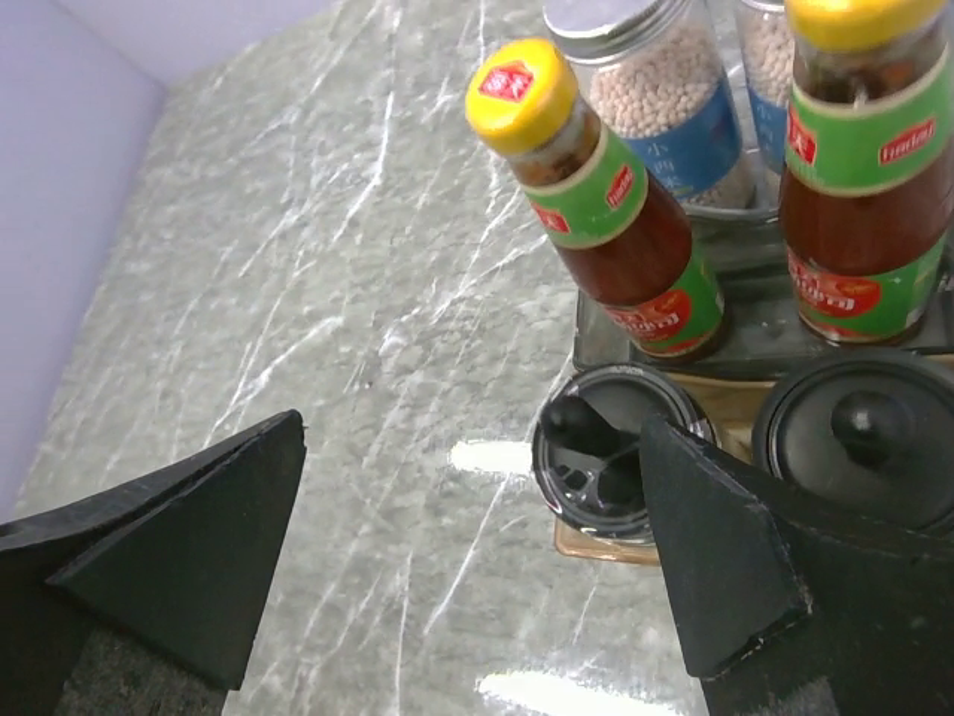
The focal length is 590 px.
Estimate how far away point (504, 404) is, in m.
0.363
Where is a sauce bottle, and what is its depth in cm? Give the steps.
Location: (617, 230)
Endpoints: (550, 237), (647, 172)
Size in the image = sqrt((647 - 550)^2 + (237 - 172)^2) = 117 px
Physical size ≈ 4.1 cm
Distance = focal length * physical size / size in the image = 590 * 4.1 / 117 = 20.7 cm
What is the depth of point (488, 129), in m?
0.169
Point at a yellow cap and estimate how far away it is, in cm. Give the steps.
Location: (522, 96)
Endpoints: (477, 132), (566, 61)
Size in the image = sqrt((566 - 477)^2 + (132 - 61)^2) = 114 px
Physical size ≈ 3.1 cm
Distance = focal length * physical size / size in the image = 590 * 3.1 / 114 = 16.0 cm
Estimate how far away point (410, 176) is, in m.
0.484
